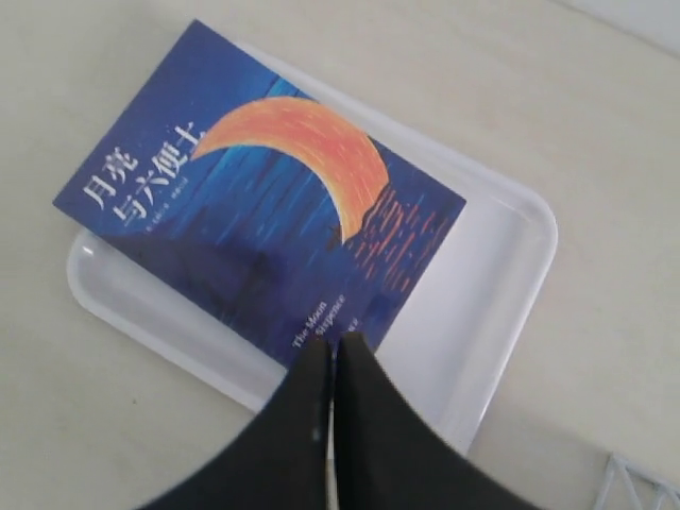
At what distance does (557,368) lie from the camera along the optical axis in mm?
313

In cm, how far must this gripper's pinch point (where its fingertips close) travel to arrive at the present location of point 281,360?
18.3

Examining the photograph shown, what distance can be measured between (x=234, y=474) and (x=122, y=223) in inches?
10.60

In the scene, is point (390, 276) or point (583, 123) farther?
point (583, 123)

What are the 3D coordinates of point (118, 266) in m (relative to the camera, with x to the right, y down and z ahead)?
(-0.136, 0.021, 0.326)

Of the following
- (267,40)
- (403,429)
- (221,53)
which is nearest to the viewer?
(403,429)

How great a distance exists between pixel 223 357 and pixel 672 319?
27.1 cm

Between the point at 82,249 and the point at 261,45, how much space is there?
17.8 cm

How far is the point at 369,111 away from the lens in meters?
0.346

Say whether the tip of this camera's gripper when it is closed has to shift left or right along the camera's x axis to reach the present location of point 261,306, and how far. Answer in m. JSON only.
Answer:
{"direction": "left", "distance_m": 0.043}

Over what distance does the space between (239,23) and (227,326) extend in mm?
209

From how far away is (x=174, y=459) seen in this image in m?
0.302

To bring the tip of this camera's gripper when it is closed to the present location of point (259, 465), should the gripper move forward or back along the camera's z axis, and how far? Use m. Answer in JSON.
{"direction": "back", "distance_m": 0.052}

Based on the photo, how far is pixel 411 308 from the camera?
0.321 meters

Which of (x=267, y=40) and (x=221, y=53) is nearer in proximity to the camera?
(x=221, y=53)

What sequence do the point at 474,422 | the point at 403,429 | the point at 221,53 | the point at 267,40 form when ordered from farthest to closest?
the point at 267,40, the point at 221,53, the point at 474,422, the point at 403,429

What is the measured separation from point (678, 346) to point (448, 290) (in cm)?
13.9

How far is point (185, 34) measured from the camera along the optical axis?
1.095ft

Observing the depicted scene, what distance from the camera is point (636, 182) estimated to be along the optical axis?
1.114ft

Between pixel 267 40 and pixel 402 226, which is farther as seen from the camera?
pixel 267 40

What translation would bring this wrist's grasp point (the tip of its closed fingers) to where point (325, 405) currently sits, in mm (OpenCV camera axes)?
(-2, -3, -32)

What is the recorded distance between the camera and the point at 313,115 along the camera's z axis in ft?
1.071

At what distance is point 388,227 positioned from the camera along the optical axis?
31.3cm

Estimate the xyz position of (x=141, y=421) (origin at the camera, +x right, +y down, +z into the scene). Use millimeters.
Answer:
(-114, 109, 307)

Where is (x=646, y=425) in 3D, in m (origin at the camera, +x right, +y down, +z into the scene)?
(0.178, 0.111, 0.305)

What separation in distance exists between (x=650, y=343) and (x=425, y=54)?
0.231 meters

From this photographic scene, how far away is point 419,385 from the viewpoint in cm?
31.0
